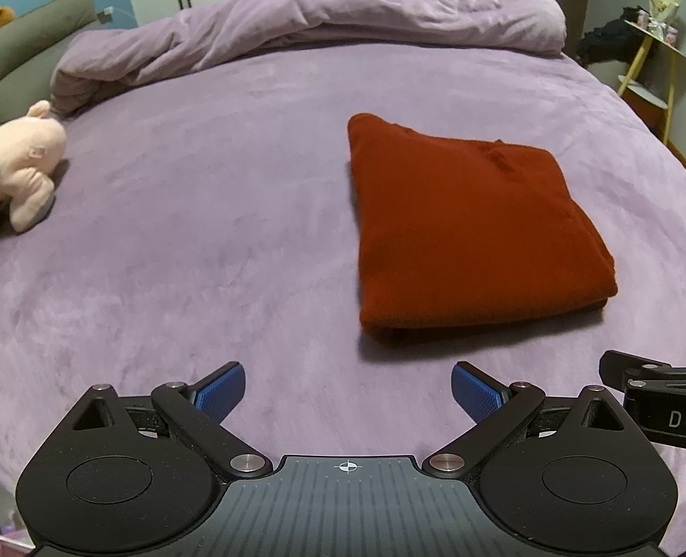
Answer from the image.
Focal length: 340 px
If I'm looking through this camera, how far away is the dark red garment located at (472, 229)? Around 9.7 inches.
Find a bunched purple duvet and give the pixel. (300, 25)
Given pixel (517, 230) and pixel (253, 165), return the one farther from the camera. Pixel (253, 165).
